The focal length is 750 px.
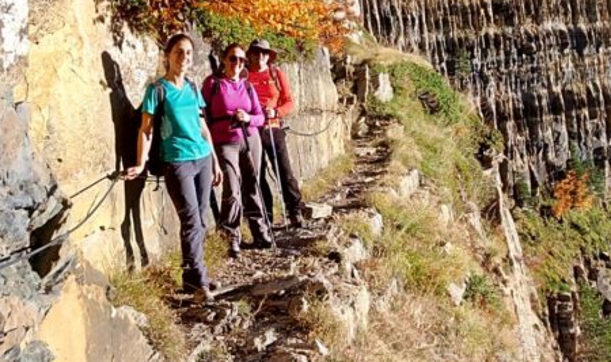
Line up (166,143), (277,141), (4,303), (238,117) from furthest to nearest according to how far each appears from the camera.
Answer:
(277,141) → (238,117) → (166,143) → (4,303)

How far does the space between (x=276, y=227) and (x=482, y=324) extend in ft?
8.91

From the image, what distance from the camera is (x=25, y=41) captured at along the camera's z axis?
4.18 metres

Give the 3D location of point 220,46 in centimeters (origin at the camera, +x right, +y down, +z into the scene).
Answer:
(-95, -151, 839)

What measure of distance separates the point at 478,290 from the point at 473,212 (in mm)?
4440

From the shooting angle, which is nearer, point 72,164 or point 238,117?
point 72,164

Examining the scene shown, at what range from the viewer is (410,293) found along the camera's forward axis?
843cm

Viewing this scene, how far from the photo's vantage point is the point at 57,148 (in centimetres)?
492

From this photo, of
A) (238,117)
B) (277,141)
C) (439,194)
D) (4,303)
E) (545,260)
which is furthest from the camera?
(545,260)

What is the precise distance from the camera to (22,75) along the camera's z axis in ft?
13.9

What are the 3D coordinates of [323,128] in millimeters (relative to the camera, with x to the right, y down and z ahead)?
(308, -889, 12585)

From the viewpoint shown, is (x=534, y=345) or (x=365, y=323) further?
(x=534, y=345)

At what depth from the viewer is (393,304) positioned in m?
7.79

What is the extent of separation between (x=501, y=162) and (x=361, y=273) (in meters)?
14.8

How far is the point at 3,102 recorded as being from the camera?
398 centimetres

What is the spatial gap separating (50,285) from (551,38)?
31125 millimetres

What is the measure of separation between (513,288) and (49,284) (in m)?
10.1

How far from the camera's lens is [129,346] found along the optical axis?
5.10 m

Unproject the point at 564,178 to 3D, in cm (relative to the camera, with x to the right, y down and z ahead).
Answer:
(1106, -11, 3207)

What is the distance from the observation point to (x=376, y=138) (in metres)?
14.9

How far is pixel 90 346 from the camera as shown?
4670mm

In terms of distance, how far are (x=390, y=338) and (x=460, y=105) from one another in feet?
52.3

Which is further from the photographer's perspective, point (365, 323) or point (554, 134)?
point (554, 134)
